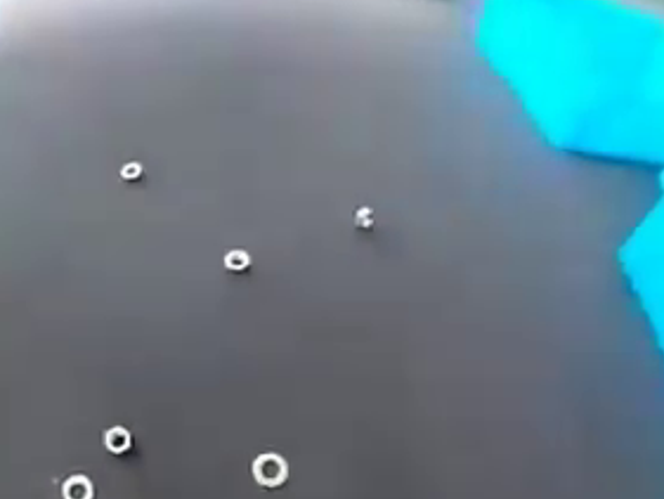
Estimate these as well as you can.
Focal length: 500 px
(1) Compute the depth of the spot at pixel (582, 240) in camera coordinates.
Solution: around 0.202 metres
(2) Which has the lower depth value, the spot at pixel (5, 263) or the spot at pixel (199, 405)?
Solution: the spot at pixel (199, 405)
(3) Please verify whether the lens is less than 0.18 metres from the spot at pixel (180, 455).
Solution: yep
